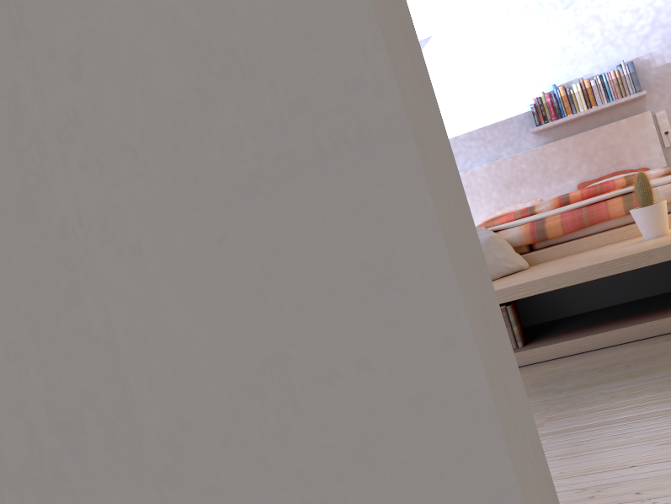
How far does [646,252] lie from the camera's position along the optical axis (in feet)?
8.62

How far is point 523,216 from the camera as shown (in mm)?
5240

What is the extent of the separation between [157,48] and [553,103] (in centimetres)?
543

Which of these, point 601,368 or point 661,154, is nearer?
point 601,368

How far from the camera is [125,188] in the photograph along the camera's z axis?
1044 millimetres

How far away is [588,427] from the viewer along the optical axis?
1895mm

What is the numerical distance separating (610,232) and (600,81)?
3.00 meters

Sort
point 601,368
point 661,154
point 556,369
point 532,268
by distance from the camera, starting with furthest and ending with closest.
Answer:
1. point 661,154
2. point 532,268
3. point 556,369
4. point 601,368

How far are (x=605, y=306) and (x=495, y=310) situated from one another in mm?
2364

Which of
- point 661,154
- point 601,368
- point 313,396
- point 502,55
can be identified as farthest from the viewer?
point 502,55

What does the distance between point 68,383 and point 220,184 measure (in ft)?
1.29

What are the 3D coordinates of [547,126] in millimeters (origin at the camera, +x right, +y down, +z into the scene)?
(1712, -1009, 5991)

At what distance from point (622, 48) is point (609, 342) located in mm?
4010

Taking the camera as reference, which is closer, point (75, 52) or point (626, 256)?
point (75, 52)

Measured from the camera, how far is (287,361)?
0.98 meters

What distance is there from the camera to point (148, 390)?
1063 millimetres

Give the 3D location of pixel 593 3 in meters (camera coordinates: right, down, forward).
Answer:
(2.09, -2.00, 5.99)

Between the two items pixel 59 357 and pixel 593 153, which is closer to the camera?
pixel 59 357

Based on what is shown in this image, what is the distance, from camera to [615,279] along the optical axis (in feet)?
10.5

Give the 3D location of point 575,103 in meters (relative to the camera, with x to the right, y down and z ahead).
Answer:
(1.92, -1.19, 5.93)

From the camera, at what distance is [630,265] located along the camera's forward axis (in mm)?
2652

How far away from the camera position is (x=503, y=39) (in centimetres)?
626

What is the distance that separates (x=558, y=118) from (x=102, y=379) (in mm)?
5468
